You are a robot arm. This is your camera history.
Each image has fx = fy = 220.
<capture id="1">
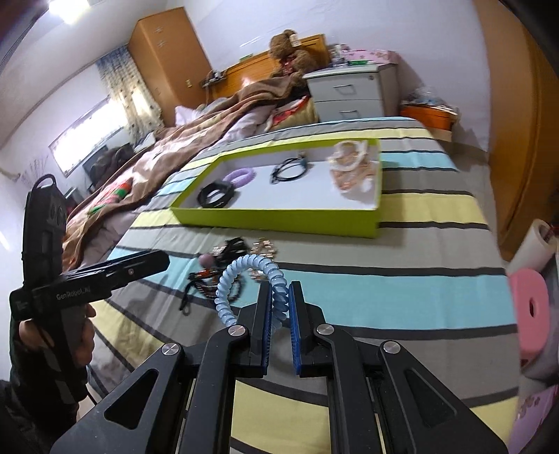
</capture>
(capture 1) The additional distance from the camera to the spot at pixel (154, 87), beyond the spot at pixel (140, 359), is 1.658 metres.
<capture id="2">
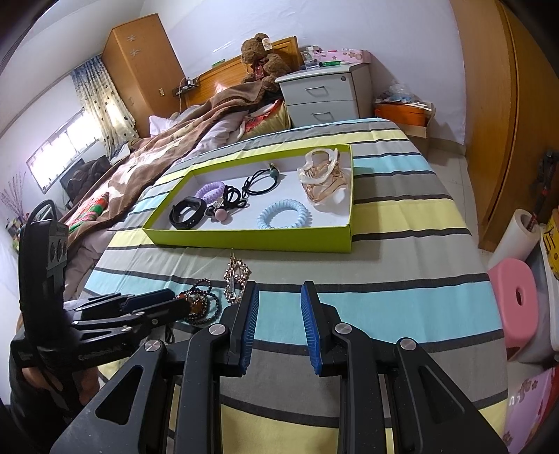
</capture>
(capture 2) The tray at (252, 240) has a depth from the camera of 0.204 metres.
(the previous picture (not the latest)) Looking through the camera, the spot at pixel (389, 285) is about 0.145 metres away.
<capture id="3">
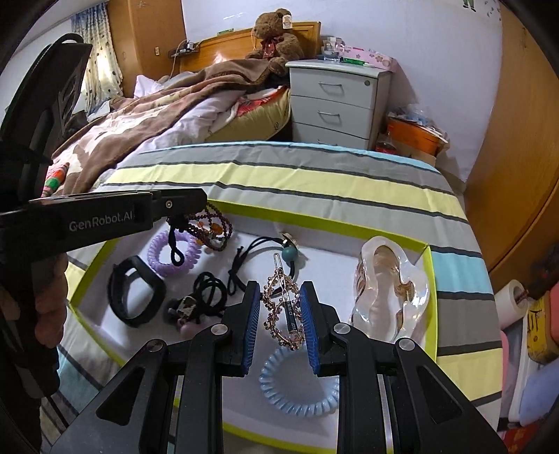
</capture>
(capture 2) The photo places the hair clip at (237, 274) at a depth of 0.202 metres.
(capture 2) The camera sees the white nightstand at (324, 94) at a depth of 0.850 metres.
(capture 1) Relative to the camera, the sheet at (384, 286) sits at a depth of 0.146 metres.
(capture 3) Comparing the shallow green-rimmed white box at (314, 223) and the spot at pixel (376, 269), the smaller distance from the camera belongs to the spot at pixel (376, 269).
